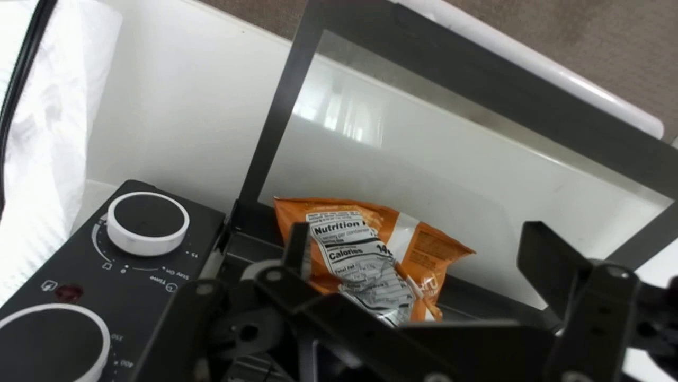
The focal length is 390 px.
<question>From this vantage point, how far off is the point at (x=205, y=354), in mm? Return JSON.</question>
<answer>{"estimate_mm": 85}</answer>
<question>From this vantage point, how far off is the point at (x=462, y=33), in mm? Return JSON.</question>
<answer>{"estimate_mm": 215}</answer>
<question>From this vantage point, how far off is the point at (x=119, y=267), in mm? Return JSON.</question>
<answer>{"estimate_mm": 210}</answer>
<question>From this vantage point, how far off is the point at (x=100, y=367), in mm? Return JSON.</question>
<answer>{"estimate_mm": 153}</answer>
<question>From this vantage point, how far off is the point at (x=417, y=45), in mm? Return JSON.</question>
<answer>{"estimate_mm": 198}</answer>
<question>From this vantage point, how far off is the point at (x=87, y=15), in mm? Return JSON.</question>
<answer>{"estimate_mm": 224}</answer>
